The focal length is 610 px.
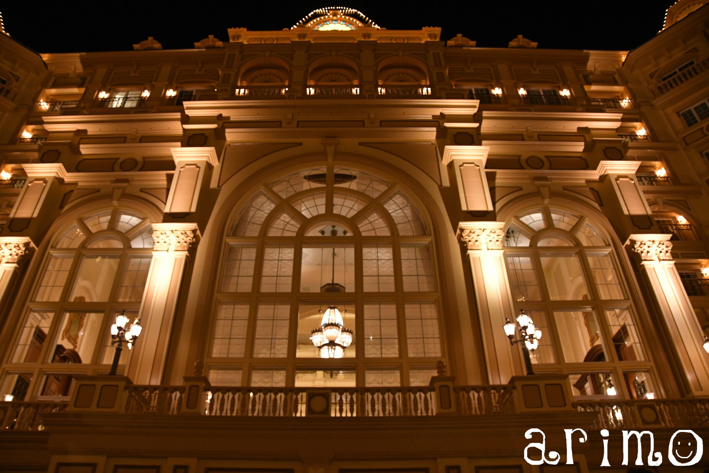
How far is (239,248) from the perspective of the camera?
22188mm

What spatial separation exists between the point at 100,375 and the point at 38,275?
706 centimetres

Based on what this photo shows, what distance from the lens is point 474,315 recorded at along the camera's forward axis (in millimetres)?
19016

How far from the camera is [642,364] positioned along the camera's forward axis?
1861 centimetres

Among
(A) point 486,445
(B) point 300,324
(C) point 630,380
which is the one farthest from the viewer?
(B) point 300,324

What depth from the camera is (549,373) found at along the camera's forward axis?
15.1 metres

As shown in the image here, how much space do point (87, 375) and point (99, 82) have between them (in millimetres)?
17624

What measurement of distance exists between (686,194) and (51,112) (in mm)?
28122

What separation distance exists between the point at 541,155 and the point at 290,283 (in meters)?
11.4

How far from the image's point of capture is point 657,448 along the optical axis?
15.4 meters

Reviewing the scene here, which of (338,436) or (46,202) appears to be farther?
(46,202)

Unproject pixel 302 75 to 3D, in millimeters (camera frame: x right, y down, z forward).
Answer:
(-2430, -7464, 28047)

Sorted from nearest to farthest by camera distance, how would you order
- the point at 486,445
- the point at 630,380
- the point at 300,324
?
1. the point at 486,445
2. the point at 630,380
3. the point at 300,324

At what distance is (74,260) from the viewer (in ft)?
69.8

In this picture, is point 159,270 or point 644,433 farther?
point 159,270

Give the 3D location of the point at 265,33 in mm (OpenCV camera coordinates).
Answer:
(-4603, -10541, 31406)

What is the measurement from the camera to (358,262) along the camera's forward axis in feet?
69.4

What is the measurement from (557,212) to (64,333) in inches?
779

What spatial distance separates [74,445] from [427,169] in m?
15.4

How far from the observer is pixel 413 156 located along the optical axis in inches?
953

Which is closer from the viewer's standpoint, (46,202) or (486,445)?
(486,445)

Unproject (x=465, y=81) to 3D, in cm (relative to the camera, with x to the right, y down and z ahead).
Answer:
(528, -735, 2875)

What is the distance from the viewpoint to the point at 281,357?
1888 cm
